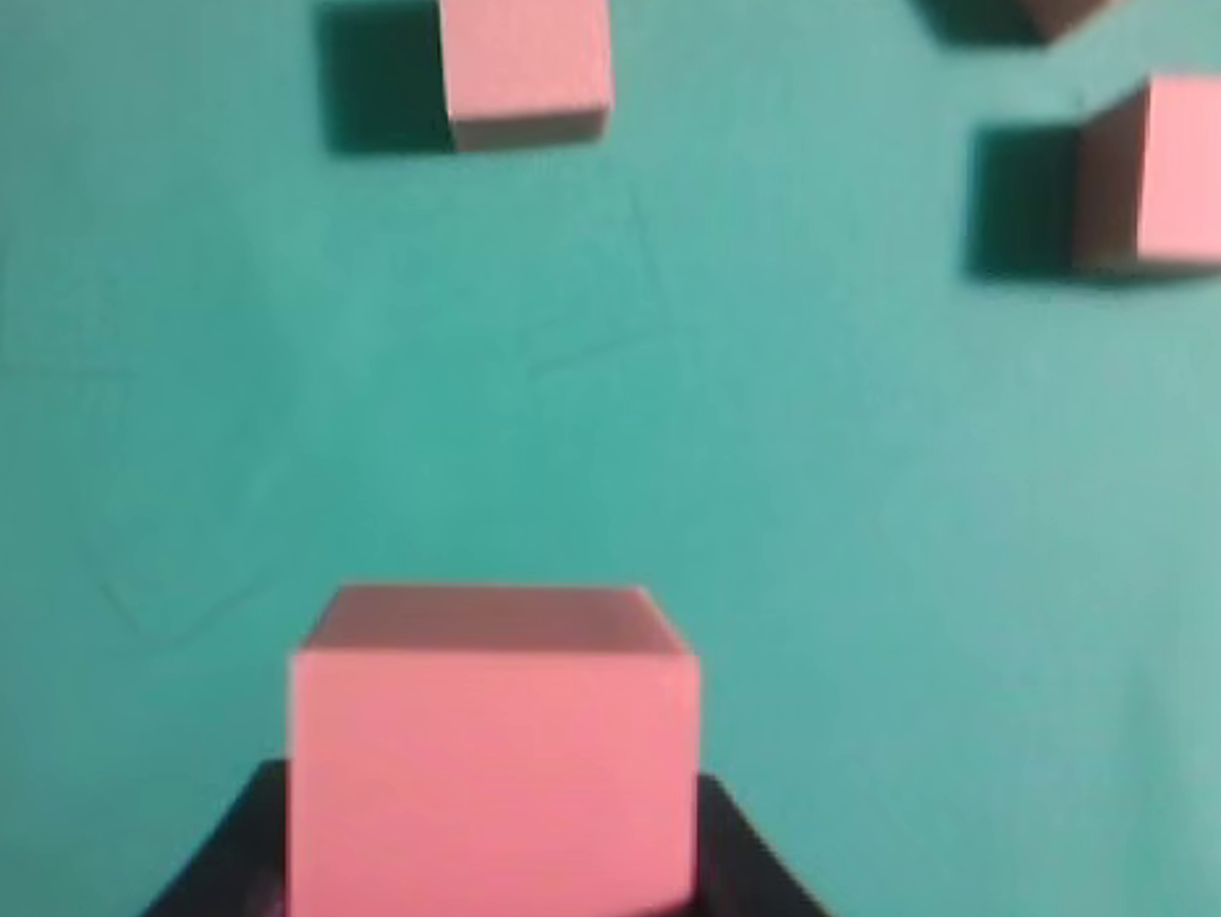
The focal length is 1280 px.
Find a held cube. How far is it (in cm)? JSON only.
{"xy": [491, 803], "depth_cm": 9.5}
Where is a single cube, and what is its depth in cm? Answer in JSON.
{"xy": [522, 40], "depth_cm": 23.1}
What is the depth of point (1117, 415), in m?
0.261
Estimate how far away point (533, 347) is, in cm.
26.2
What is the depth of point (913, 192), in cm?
26.0
